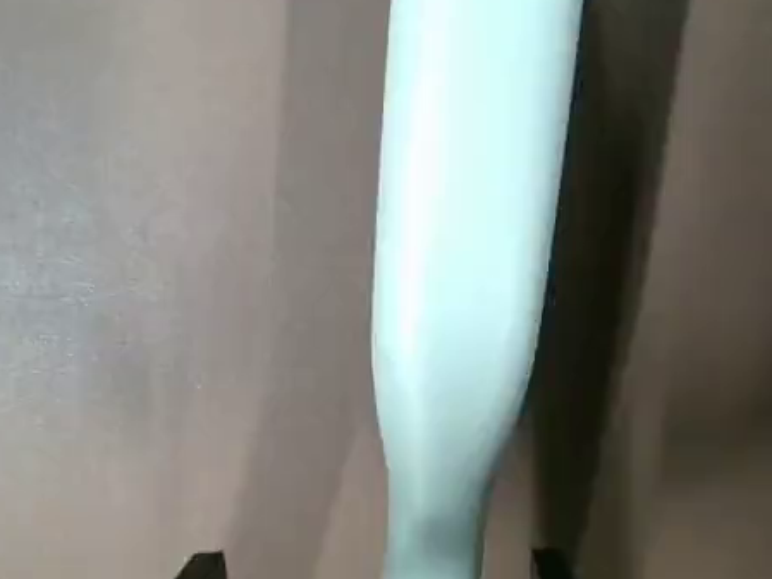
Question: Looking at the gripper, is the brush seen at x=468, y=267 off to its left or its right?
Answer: right

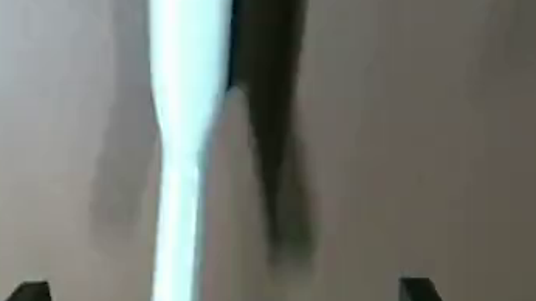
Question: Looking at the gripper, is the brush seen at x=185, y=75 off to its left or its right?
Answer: left

